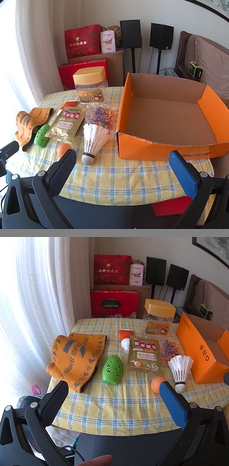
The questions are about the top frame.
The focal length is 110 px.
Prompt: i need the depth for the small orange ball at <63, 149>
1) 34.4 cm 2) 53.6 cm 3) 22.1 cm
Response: 3) 22.1 cm

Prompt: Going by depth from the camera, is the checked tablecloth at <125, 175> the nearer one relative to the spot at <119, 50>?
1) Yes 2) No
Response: 1) Yes

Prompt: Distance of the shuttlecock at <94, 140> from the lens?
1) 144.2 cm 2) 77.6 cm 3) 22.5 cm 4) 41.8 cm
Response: 3) 22.5 cm

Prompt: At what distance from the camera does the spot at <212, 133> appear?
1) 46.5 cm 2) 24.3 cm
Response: 2) 24.3 cm

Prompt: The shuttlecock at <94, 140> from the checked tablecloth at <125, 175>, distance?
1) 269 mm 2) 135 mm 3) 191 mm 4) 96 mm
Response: 4) 96 mm

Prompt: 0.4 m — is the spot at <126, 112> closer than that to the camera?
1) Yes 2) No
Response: 1) Yes

